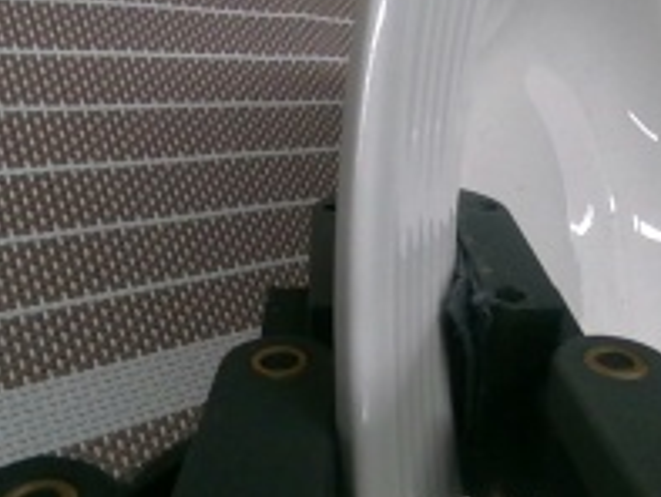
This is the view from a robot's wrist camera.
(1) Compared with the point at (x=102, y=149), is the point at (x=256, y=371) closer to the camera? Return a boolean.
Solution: true
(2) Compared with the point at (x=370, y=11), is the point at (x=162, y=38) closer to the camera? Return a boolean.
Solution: false
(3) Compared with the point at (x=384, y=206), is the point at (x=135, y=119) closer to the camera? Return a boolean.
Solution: false
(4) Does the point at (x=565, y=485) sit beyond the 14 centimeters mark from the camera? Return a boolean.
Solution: false
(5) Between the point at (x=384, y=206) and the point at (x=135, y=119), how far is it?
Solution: 8.9 centimeters
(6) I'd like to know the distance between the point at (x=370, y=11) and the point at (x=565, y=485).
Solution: 5.3 centimeters
